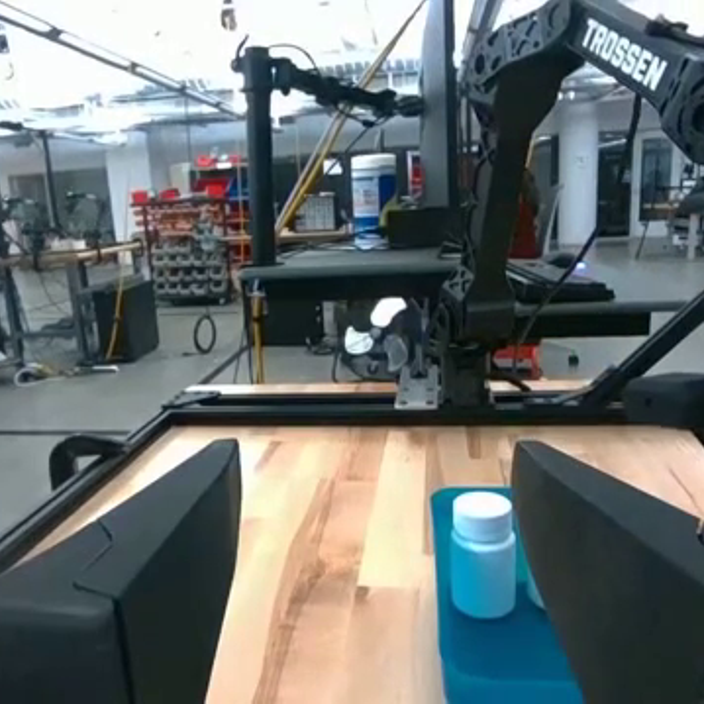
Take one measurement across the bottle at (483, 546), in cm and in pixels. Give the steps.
True span ≈ 7.5 cm
Endpoints: (481, 618), (485, 493)
Span in pixels = √((485 - 481)² + (618 - 493)²) = 125 px
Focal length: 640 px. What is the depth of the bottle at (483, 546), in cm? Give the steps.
Distance from the camera = focal length · true span / span in pixels = 640 · 7.5 / 125 = 38.4 cm
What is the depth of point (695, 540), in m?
0.069
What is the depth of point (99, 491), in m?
0.608
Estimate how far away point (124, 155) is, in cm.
489.4
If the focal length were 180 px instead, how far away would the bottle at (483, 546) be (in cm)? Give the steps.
Distance from the camera = focal length · true span / span in pixels = 180 · 7.5 / 125 = 10.8 cm
